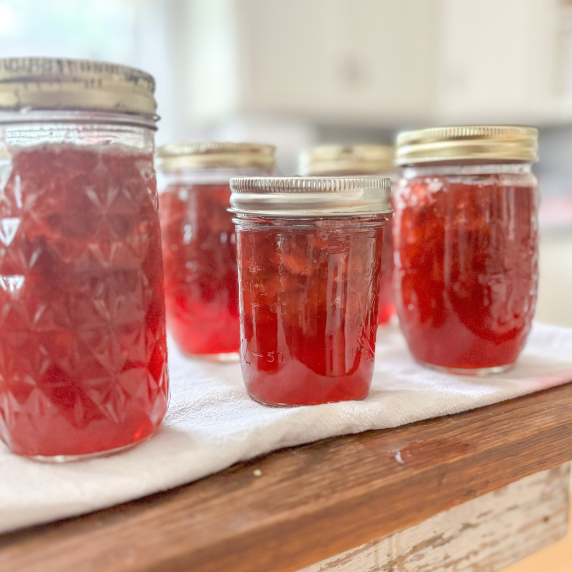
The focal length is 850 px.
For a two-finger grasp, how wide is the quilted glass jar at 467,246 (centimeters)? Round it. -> 7
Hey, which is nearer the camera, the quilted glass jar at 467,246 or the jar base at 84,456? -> jar base
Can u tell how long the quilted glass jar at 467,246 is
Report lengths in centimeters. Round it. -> 11
